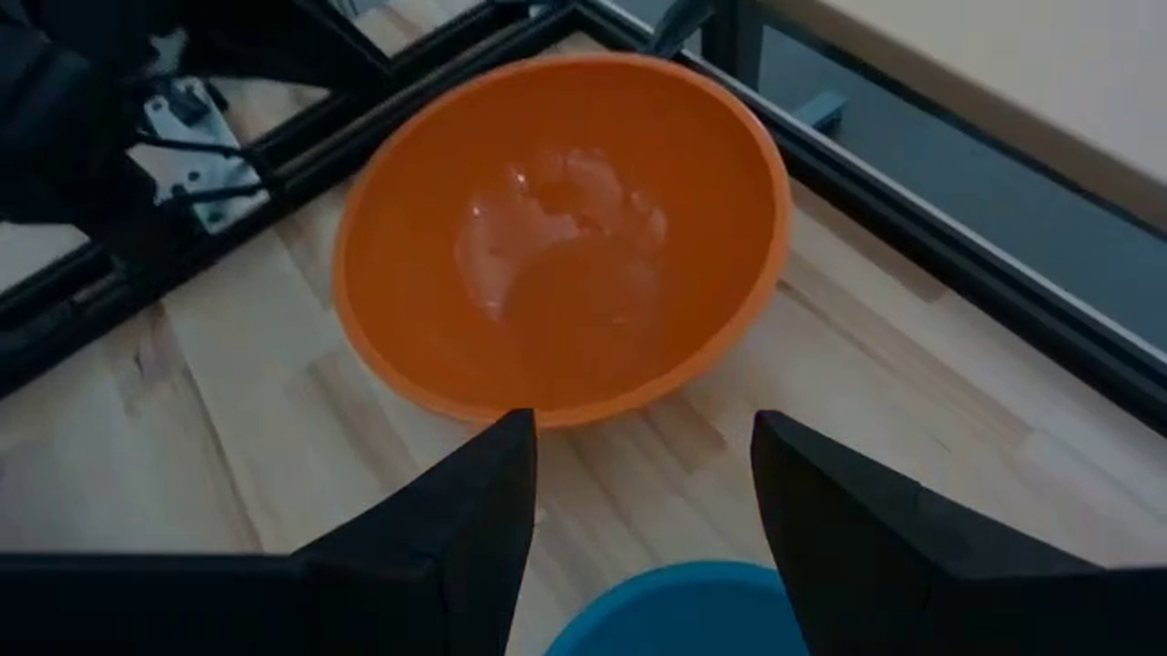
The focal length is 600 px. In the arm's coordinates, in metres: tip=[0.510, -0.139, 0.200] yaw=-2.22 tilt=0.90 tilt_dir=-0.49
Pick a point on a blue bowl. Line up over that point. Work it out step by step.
Blue bowl: pixel (702, 609)
Spot straight below the gripper: (688, 560)
Gap right in the image ≈ 0.003 m
Gap up in the image ≈ -0.016 m
Image right, in the arm's axes = (cos(yaw), sin(yaw)) = (cos(-2.22), sin(-2.22)) = (-0.605, -0.797)
Image up, in the arm's axes = (-sin(yaw), cos(yaw)) = (0.797, -0.605)
Move = gap right × image right + gap up × image up = 0.003 × (-0.605, -0.797) + (-0.016) × (0.797, -0.605) = (-0.015, 0.007) m
New position = tip + move = (0.510, -0.139) + (-0.015, 0.007) = (0.495, -0.132) m
Length of the move = √((-0.015)² + 0.007²) = 0.017 m
Lined up already (within 0.02 m)? 0.017 < 0.02, so yes
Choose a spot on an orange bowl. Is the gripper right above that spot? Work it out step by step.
Orange bowl: pixel (566, 237)
Spot straight below the gripper: (688, 560)
Gap right in the image ≈ -0.062 m
Gap up in the image ≈ 0.197 m
Image right, in the arm's axes = (cos(yaw), sin(yaw)) = (cos(-2.22), sin(-2.22)) = (-0.605, -0.797)
Image up, in the arm's axes = (-sin(yaw), cos(yaw)) = (0.797, -0.605)
Move = gap right × image right + gap up × image up = -0.062 × (-0.605, -0.797) + 0.197 × (0.797, -0.605) = (0.195, -0.070) m
New position = tip + move = (0.510, -0.139) + (0.195, -0.070) = (0.705, -0.209) m
Length of the move = √(0.195² + (-0.070)²) = 0.207 m
Lined up (within 0.02 m)? 0.207 ≥ 0.02, so no
